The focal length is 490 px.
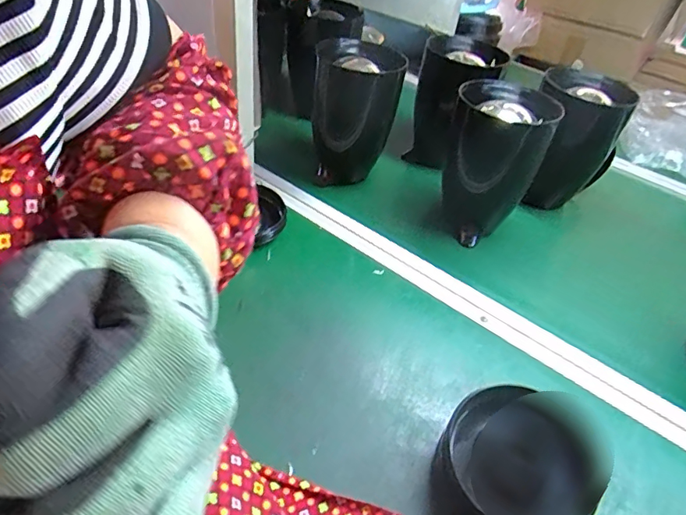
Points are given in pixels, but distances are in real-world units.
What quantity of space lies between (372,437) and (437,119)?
1.917 ft

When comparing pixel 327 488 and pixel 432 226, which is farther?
pixel 432 226

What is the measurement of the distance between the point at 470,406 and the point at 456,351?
11.0cm

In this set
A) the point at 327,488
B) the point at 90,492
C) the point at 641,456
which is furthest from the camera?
the point at 641,456

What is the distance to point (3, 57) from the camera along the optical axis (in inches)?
8.24

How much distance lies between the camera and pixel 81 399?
0.117 meters

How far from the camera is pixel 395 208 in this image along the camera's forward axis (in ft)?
2.492

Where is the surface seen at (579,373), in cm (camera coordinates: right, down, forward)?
(25.8, 12.6, 53.1)

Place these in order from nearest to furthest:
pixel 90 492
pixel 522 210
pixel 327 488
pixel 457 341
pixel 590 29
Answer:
pixel 90 492 < pixel 327 488 < pixel 457 341 < pixel 522 210 < pixel 590 29

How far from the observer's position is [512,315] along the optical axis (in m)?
0.584

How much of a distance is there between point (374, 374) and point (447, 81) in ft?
1.629

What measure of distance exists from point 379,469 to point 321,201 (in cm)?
39.5

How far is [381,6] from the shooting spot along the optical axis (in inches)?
42.87

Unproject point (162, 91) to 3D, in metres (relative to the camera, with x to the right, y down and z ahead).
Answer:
(-0.108, -0.100, 0.293)

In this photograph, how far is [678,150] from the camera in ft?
2.933

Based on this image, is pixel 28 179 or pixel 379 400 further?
pixel 379 400

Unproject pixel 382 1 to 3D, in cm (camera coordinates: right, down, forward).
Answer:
(8.8, -56.9, 108.5)

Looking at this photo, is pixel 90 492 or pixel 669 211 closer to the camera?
pixel 90 492

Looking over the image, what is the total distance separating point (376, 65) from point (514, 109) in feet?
0.646

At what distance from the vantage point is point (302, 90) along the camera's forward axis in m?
0.884

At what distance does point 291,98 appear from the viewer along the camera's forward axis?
90.4 centimetres

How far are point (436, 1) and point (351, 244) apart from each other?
608mm

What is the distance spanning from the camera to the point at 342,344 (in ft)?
1.767
